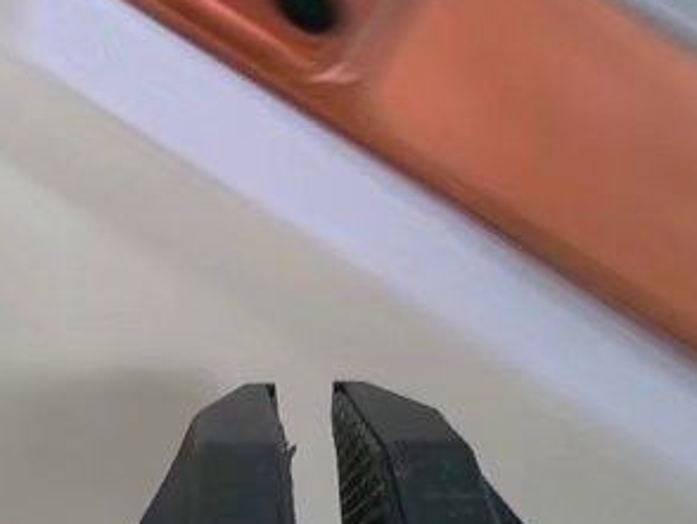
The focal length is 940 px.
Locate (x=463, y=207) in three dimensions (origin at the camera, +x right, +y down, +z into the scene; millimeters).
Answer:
(15, -7, 133)

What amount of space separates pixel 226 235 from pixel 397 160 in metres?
0.03

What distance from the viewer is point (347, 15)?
0.14m

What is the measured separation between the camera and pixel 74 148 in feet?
0.44

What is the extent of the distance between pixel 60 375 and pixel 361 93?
5.6 cm

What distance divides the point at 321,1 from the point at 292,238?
0.04m

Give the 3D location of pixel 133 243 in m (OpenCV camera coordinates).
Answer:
(-0.031, -0.003, 0.132)

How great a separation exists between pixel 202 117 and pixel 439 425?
69 mm

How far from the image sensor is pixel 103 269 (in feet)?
0.42

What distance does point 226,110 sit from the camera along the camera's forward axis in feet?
0.43

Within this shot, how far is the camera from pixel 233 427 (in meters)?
0.08

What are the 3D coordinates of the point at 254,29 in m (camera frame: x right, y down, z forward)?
(-0.013, -0.031, 0.128)

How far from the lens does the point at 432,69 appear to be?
5.47 inches

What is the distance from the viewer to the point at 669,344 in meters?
0.14

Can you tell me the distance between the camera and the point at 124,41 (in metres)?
0.13

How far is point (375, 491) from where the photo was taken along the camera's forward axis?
0.08 m
